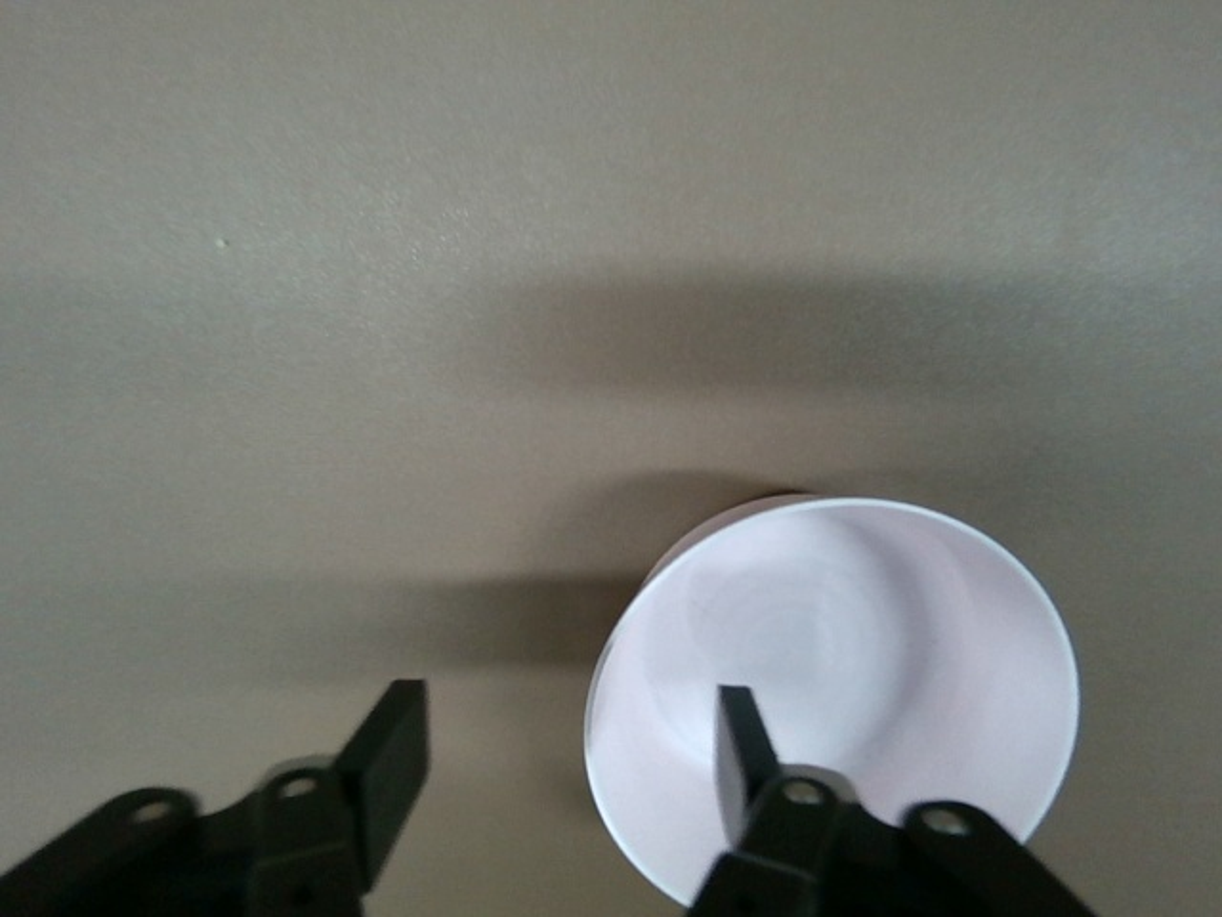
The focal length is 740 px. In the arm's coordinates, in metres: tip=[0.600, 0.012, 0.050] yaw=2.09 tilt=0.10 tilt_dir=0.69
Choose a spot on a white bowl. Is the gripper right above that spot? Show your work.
White bowl: pixel (902, 654)
Going straight down, the gripper lands at: (578, 649)
Gap right in the picture ≈ 0.092 m
Gap up in the picture ≈ -0.002 m
Picture right, in the arm's axes = (cos(yaw), sin(yaw)) = (cos(2.09), sin(2.09)) = (-0.496, 0.868)
Picture up, in the arm's axes = (-sin(yaw), cos(yaw)) = (-0.868, -0.496)
Move = gap right × picture right + gap up × picture up = 0.092 × (-0.496, 0.868) + (-0.002) × (-0.868, -0.496) = (-0.044, 0.081) m
Target = tip + move = (0.600, 0.012) + (-0.044, 0.081) = (0.556, 0.093) m
Distance to move = √((-0.044)² + 0.081²) = 0.092 m
Lined up (within 0.02 m)? 0.092 ≥ 0.02, so no
